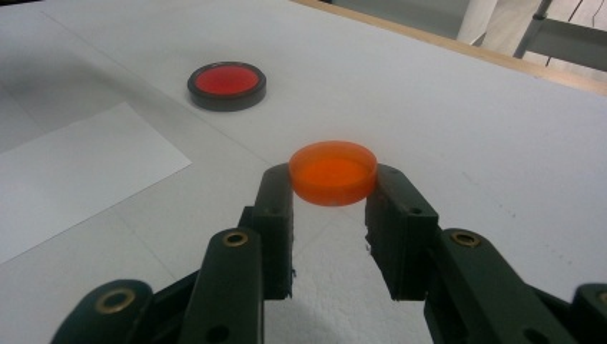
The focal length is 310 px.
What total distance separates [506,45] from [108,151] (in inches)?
91.96

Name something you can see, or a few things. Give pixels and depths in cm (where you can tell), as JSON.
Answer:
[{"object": "flat orange cap", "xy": [332, 172]}, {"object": "red disc", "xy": [228, 80], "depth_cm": 27.6}]

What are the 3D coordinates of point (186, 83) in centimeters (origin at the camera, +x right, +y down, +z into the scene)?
(-10.1, -7.6, 27.0)

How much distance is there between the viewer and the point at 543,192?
0.679 ft

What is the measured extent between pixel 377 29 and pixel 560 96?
222 millimetres

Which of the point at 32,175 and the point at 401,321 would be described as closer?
the point at 401,321

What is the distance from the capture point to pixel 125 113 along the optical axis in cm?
25.3

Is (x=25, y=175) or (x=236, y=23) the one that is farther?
(x=236, y=23)

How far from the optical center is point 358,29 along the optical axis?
1.349 feet

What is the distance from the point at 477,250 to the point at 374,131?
7.63 inches

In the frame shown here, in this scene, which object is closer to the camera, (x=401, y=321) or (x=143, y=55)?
(x=401, y=321)

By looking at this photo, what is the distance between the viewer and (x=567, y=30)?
1.246 meters

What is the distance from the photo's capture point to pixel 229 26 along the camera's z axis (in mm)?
400

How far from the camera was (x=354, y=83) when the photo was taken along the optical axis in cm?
30.4

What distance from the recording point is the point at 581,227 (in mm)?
187

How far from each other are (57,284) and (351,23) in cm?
42.3

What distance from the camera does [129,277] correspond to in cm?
15.3

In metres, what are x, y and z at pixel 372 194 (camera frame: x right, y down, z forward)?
(0.020, 0.007, 0.090)
